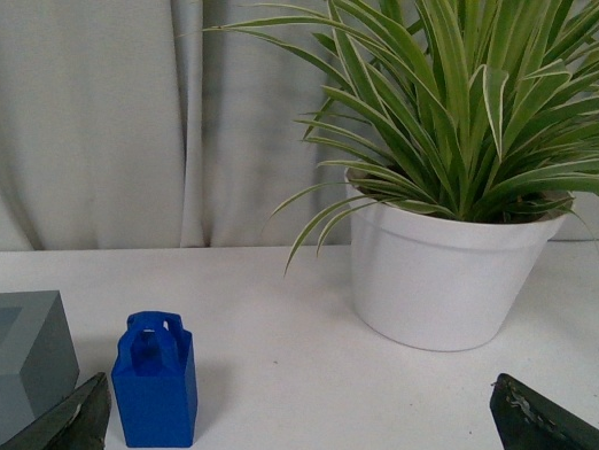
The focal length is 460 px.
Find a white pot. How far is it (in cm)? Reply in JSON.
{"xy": [449, 276], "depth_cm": 36.0}
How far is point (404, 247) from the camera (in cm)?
36.3
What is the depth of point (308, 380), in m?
0.381
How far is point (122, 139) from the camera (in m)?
0.502
